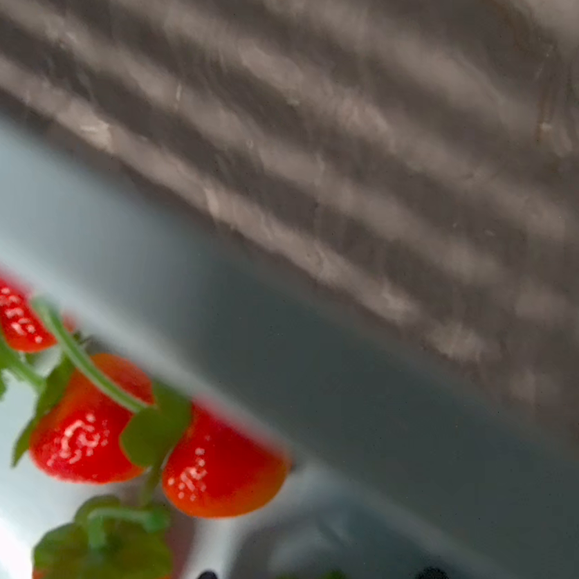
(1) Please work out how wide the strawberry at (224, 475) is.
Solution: 2.0 cm
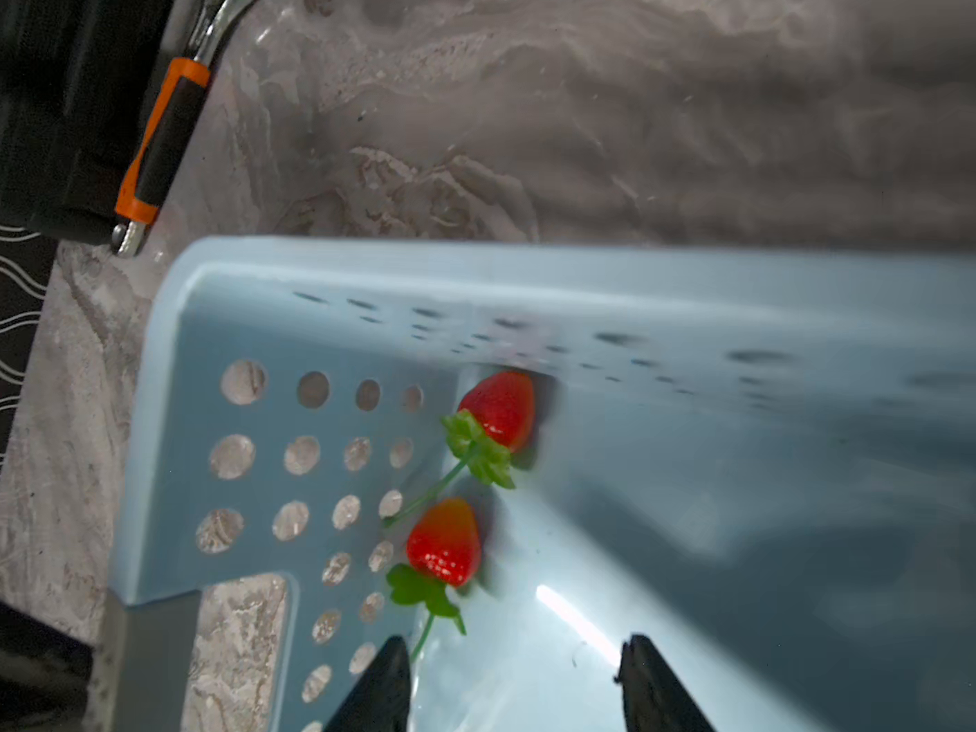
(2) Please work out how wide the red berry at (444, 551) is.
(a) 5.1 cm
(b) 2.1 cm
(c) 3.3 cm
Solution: (b) 2.1 cm
